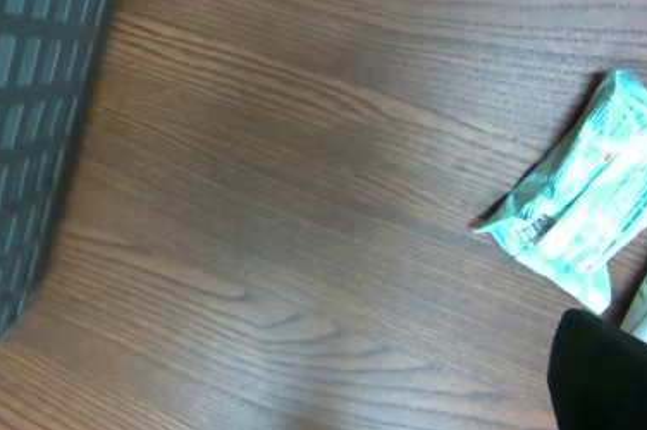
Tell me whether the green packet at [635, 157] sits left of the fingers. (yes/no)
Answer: No
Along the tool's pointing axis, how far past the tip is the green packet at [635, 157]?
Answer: About 20.1 centimetres along the axis.
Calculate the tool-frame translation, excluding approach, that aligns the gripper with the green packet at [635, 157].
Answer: It's 21.5 centimetres to the right and 6.8 centimetres down in the gripper's frame.
